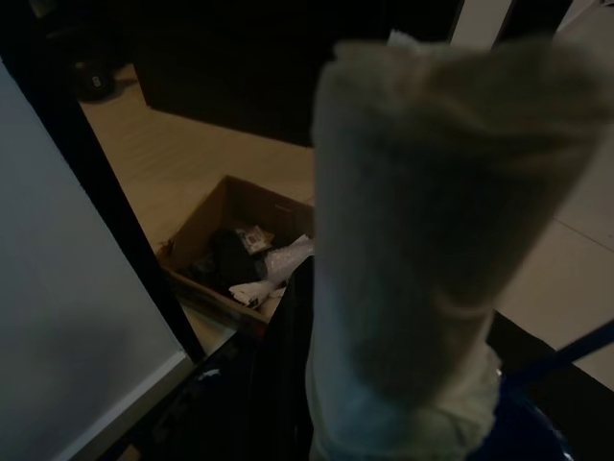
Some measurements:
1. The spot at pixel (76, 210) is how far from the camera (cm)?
The depth is 41.8 cm.
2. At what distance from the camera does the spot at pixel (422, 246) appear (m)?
Estimated at 0.091 m.
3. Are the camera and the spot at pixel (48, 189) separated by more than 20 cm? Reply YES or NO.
YES
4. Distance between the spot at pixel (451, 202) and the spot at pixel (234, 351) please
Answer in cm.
Around 85.5 cm.
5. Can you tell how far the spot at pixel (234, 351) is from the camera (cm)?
Its depth is about 87.3 cm.
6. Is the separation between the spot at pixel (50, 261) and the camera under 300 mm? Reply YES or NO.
NO
